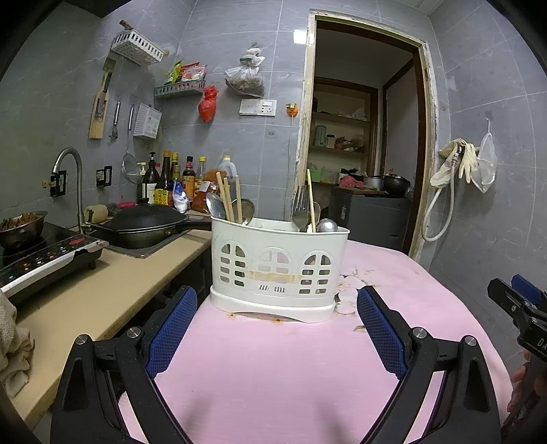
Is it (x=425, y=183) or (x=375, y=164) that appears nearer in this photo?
(x=425, y=183)

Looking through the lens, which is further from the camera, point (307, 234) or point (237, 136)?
point (237, 136)

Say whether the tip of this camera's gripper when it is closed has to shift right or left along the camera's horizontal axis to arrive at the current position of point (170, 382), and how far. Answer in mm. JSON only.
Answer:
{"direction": "left", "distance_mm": 99}

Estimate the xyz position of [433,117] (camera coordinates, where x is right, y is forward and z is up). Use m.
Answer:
(0.872, 0.778, 0.623)

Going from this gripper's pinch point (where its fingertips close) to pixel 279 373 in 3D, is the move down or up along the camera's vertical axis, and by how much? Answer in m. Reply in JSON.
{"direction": "down", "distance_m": 0.111}

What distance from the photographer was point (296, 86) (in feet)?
2.73

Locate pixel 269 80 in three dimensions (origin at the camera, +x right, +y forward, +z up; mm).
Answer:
(-24, 829, 730)

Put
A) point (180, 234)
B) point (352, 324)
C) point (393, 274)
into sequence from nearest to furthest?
point (352, 324) < point (393, 274) < point (180, 234)

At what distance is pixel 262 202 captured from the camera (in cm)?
99.0

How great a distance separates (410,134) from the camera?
1266 millimetres

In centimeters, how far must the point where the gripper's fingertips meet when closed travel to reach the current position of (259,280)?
13.5

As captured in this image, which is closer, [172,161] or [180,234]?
[180,234]

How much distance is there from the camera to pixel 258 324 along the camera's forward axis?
0.26 metres

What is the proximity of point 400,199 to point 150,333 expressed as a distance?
1.56 metres

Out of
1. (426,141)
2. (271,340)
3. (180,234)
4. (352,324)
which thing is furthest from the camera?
(426,141)

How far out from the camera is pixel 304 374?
0.18 meters

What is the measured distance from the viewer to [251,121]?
2.926ft

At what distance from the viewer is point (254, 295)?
0.877ft

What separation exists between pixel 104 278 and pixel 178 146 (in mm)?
868

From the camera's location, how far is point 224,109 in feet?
2.90

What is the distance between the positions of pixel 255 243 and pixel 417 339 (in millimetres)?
209

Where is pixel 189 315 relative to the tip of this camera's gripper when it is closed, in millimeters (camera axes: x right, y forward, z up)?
(-44, -35, -9)

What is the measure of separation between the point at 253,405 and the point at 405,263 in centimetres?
52.8

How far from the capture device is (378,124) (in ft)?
6.06

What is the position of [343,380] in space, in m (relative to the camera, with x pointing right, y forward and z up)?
(0.071, 0.168, -0.155)

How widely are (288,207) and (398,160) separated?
4.063 ft

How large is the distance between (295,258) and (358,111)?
232.7cm
